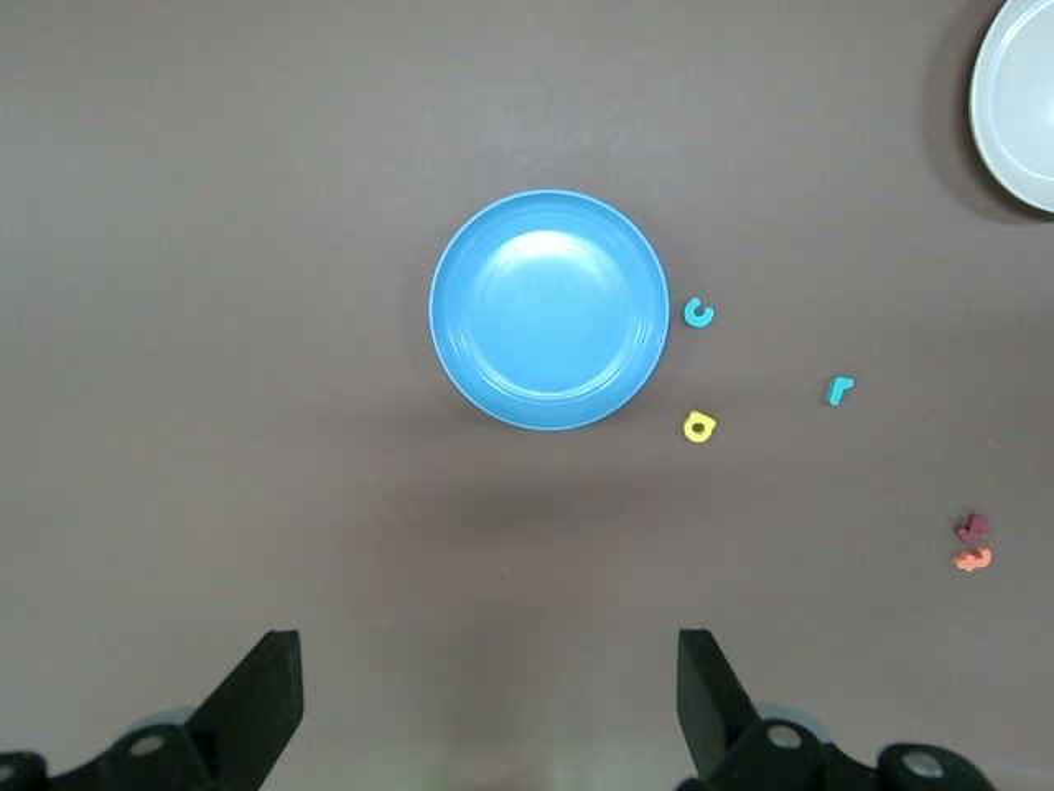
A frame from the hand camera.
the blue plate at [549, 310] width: 8 inches.
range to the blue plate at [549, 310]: 22 inches.
